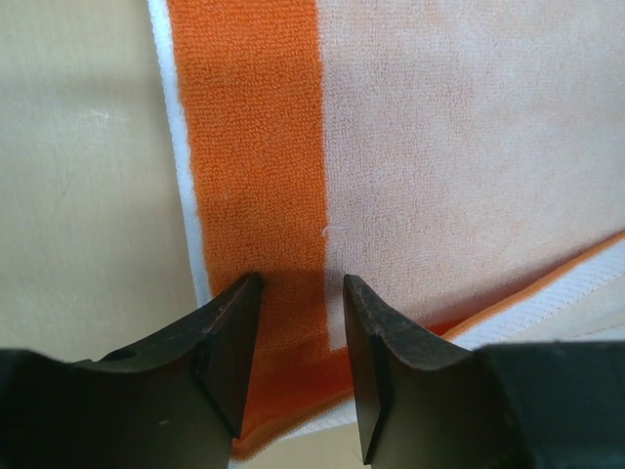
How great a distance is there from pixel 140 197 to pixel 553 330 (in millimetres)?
225

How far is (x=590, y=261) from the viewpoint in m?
0.20

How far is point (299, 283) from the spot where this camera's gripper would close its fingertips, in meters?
0.01

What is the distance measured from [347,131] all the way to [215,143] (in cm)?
5.0

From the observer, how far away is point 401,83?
0.15 meters

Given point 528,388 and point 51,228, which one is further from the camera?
point 51,228

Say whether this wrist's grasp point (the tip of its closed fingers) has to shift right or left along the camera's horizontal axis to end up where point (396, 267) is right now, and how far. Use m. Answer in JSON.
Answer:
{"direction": "right", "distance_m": 0.043}

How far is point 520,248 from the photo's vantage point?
19.1 cm

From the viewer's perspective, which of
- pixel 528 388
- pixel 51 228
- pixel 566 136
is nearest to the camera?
pixel 528 388

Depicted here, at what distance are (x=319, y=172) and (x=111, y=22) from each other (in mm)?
84

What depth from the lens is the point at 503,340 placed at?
0.20 metres

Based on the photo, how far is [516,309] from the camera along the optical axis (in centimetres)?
19.9

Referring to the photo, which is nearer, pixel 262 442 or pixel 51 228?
pixel 51 228

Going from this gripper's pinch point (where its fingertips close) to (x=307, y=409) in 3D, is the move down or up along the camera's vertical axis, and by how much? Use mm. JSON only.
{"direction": "down", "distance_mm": 62}

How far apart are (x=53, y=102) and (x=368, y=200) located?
0.12 metres

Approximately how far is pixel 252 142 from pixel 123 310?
0.08 meters

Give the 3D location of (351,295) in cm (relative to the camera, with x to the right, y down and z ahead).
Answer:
(1.1, 1.7, 11.9)

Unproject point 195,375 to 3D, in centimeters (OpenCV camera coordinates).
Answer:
(-2.2, 2.5, 7.1)

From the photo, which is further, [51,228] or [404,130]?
[404,130]

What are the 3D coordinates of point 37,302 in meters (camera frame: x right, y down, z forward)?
(-0.099, 0.022, 0.135)

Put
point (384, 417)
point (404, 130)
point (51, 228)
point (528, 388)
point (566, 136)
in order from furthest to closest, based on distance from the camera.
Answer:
point (566, 136)
point (404, 130)
point (51, 228)
point (384, 417)
point (528, 388)

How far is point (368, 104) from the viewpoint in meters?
0.15

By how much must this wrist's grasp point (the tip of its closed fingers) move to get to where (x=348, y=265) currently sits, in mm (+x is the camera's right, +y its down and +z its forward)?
(20, -5, 15)

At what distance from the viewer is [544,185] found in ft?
0.61

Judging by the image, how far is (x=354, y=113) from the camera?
0.479 feet

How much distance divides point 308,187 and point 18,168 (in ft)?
0.32

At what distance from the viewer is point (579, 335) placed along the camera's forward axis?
226 mm
